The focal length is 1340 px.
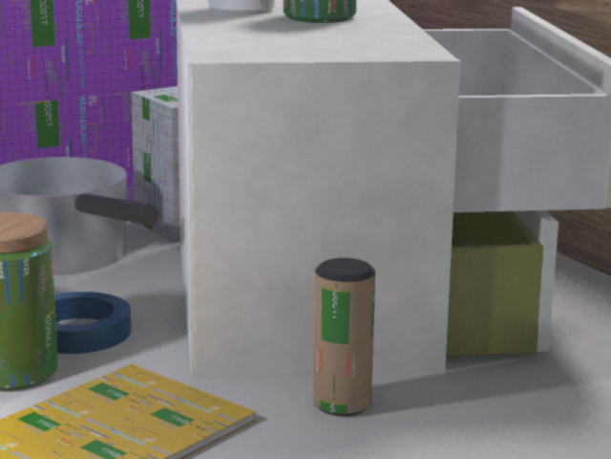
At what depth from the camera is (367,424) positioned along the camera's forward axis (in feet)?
3.86

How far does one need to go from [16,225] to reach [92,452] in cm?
24.0

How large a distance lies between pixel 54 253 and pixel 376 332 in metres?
0.44

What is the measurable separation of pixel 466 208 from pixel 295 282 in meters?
0.17

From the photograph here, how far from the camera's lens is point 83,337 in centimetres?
131.2

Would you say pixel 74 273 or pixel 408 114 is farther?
pixel 74 273

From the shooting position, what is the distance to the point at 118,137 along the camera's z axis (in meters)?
2.12

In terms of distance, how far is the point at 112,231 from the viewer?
61.09 inches

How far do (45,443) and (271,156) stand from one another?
0.32 metres

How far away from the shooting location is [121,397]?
1202mm

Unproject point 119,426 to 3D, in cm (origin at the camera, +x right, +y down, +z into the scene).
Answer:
(-15.9, 16.9, 114.6)

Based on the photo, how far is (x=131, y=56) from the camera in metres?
2.09

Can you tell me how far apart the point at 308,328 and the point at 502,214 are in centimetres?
26.6

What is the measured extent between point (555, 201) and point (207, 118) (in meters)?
0.34

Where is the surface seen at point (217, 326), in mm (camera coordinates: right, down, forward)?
(-82, 90, 1246)

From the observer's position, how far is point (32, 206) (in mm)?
1497

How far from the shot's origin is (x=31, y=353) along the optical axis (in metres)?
1.22

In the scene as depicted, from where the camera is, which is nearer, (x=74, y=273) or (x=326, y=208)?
(x=326, y=208)

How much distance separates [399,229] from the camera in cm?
123.7

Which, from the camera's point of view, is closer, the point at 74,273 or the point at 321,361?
the point at 321,361

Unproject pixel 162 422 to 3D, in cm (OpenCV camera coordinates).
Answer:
(-12.3, 16.6, 115.6)
